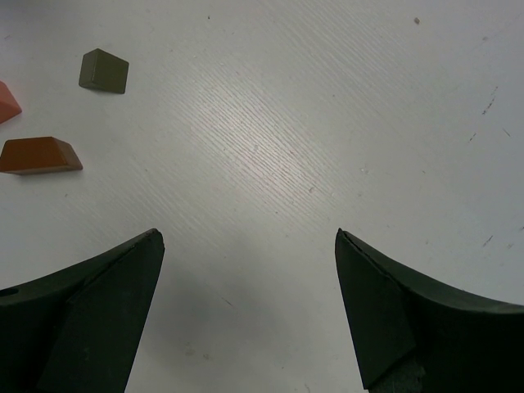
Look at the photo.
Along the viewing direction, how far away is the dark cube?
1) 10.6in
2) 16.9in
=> 1
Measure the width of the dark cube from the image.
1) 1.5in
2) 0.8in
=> 1
